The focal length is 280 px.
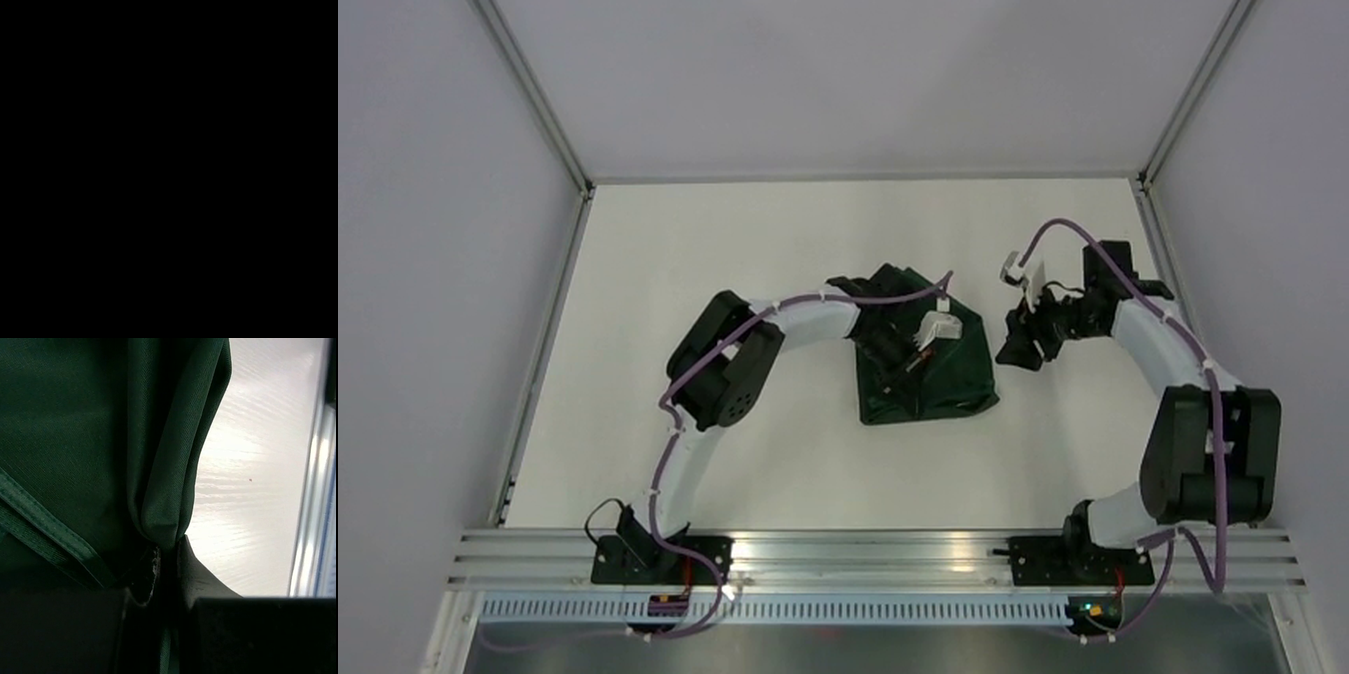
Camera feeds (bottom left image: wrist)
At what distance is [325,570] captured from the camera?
1.068 ft

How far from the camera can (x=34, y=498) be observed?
10.3cm

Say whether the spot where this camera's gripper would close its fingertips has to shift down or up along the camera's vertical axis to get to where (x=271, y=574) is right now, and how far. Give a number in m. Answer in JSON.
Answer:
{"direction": "down", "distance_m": 0.043}

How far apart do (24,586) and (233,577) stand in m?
0.149

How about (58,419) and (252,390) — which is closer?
(58,419)

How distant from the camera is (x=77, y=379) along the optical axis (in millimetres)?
110

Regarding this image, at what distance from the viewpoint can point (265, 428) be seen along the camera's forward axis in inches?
8.21

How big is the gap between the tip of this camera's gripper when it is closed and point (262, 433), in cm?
11.8

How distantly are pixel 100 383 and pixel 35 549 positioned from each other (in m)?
0.073

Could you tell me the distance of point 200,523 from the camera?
0.175 m

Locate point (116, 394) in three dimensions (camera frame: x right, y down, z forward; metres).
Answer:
(-0.023, -0.049, 0.121)

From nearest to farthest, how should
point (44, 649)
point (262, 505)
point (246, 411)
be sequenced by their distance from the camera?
point (44, 649) → point (246, 411) → point (262, 505)

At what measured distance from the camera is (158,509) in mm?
121

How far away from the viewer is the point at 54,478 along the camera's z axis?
0.356ft

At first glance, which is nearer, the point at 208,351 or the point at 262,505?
the point at 208,351

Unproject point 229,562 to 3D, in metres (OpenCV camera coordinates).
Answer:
(0.045, 0.042, 0.202)

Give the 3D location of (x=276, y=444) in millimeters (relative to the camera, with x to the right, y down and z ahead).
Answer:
(89, -51, 223)

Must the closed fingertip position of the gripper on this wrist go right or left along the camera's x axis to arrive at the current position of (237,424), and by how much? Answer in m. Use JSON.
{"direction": "right", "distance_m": 0.047}

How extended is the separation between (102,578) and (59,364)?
8.9cm

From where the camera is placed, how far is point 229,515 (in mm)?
195

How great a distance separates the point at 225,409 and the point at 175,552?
104 mm

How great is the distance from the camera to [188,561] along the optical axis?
10.7cm

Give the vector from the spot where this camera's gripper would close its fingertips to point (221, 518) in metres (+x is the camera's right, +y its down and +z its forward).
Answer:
(0.036, -0.010, 0.040)

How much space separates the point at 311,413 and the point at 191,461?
0.623 ft

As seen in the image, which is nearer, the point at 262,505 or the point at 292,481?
the point at 262,505

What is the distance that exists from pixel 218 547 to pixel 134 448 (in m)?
0.103

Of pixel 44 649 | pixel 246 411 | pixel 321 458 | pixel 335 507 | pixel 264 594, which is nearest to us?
pixel 44 649
